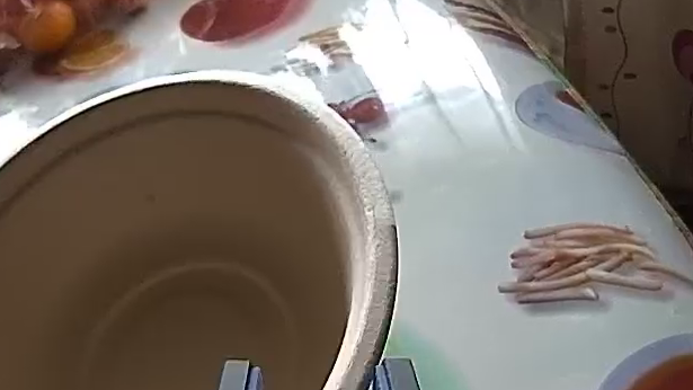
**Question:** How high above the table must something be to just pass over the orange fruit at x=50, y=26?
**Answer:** 0.027 m

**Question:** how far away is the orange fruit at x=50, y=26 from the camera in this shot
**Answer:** 0.459 m

